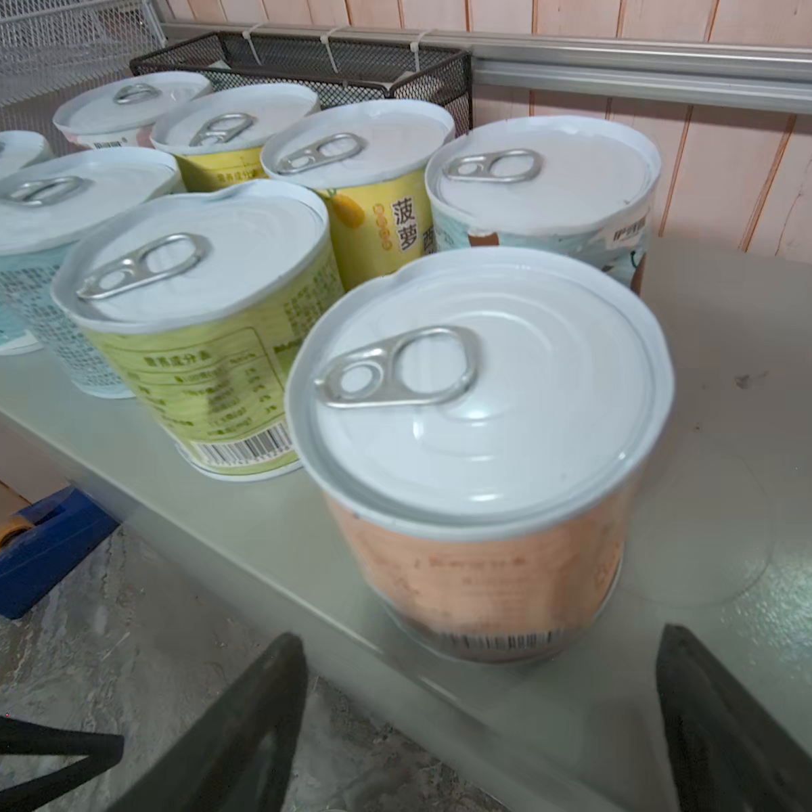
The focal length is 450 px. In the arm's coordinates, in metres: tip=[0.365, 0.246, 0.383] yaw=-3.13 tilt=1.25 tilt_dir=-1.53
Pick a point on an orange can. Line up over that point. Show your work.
Orange can: at (488, 562)
Going straight down, the gripper lands at: (467, 655)
Gap right in the picture ≈ 0.006 m
Gap up in the picture ≈ 0.003 m
Picture right, in the arm's axes = (cos(yaw), sin(yaw)) = (cos(-3.13), sin(-3.13)) = (-1.000, -0.012)
Picture up, in the arm's axes = (-sin(yaw), cos(yaw)) = (0.012, -1.000)
Move = gap right × picture right + gap up × picture up = 0.006 × (-1.000, -0.012) + 0.003 × (0.012, -1.000) = (-0.006, -0.003) m
New position = tip + move = (0.365, 0.246) + (-0.006, -0.003) = (0.359, 0.243) m
Length of the move = √((-0.006)² + (-0.003)²) = 0.007 m
Lined up to begin with (within 0.02 m)? 0.007 < 0.02, so yes
